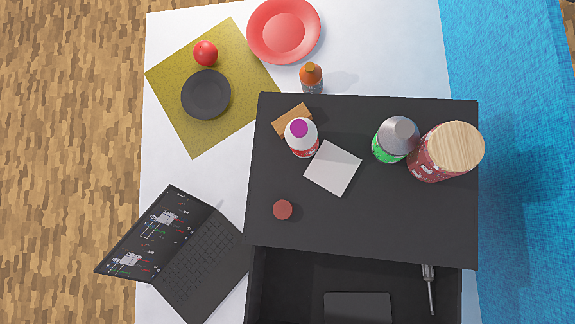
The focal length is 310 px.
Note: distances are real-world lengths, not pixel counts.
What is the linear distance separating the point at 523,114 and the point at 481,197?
26.9 centimetres

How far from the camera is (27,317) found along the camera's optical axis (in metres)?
1.964

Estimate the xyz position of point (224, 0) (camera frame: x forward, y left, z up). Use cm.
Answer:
(214.6, 42.9, 110.8)

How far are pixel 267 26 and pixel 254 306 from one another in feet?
2.891

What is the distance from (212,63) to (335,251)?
0.764m

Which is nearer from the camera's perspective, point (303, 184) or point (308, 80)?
point (303, 184)

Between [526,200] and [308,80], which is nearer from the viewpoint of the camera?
[526,200]

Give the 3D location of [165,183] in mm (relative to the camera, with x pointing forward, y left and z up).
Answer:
(1043, 405, -72)

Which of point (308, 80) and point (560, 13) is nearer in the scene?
point (560, 13)

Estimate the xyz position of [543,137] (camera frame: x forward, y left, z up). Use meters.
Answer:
(0.569, -0.466, 0.044)

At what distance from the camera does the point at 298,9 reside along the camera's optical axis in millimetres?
1070

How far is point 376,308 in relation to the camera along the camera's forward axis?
72.4cm

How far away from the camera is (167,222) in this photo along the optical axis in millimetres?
905

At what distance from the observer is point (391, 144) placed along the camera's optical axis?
514mm

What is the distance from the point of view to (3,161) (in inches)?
85.49

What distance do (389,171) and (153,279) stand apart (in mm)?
803

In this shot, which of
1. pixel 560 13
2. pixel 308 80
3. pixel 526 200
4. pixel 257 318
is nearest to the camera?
pixel 560 13

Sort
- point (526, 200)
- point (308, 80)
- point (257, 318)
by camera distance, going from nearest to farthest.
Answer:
point (526, 200) < point (257, 318) < point (308, 80)

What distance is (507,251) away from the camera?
2.329 feet

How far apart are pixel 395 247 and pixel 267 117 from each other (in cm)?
36.4

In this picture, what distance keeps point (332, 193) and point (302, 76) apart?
1.418 feet

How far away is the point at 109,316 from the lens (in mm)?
1895

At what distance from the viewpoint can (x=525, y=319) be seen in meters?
0.658
